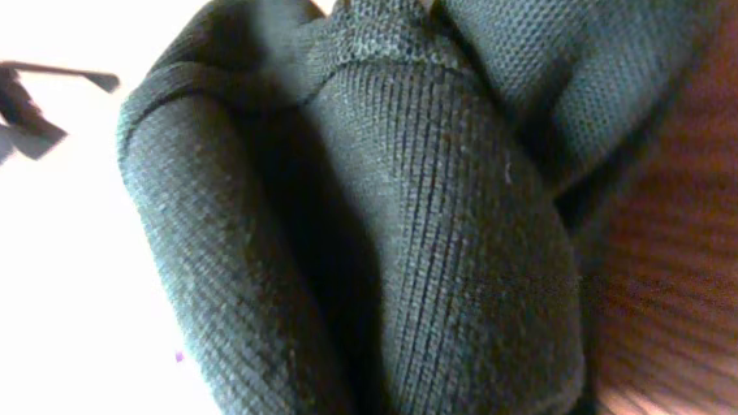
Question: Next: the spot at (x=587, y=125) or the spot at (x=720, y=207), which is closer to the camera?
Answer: The spot at (x=587, y=125).

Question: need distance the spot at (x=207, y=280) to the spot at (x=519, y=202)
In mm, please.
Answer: 51 millimetres.

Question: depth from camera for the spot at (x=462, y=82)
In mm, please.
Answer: 72 millimetres.

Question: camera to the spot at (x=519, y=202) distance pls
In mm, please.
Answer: 70 millimetres.

